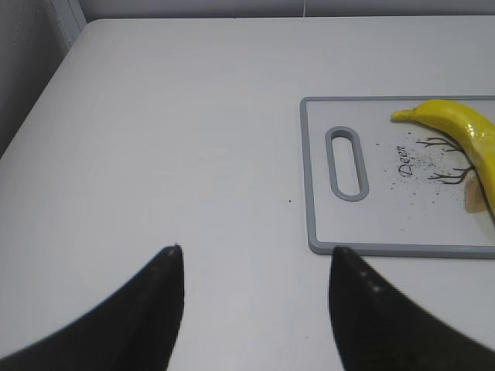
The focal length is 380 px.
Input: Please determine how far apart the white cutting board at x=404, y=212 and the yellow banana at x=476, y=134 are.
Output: ~12.2 centimeters
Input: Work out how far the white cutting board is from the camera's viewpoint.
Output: ~39.0 centimeters
